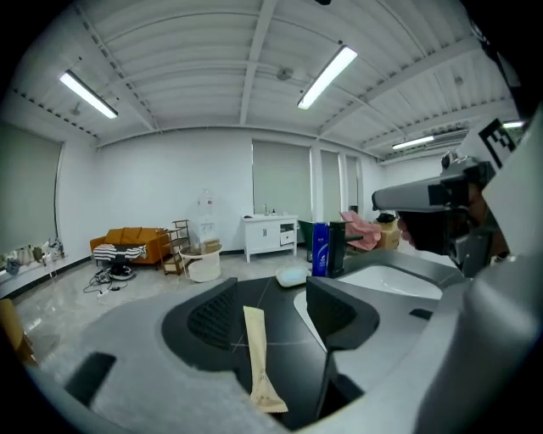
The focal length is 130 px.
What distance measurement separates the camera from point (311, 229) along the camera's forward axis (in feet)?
8.529

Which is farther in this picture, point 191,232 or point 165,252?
point 191,232

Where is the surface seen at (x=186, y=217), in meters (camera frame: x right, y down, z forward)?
(-1.779, 0.027, 2.366)

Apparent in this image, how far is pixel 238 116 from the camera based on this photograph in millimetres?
2299

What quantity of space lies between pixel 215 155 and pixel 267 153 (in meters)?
1.190

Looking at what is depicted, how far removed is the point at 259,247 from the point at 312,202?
6.175 ft

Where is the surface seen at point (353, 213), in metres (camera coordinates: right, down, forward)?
(1.742, -0.063, 2.471)

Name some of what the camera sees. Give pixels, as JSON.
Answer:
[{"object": "beige toiletry tube", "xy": [255, 348]}]

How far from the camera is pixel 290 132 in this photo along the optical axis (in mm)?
2890

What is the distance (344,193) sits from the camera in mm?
3461

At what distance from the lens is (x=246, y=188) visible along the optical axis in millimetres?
2687

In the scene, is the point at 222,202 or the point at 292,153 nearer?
the point at 222,202

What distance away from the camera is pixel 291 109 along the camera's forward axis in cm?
214.9

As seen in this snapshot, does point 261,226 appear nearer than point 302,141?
Yes

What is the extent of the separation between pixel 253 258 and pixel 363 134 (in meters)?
4.272

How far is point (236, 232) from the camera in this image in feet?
8.782

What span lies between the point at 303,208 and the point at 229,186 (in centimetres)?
185.5

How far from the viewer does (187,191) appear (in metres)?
2.337
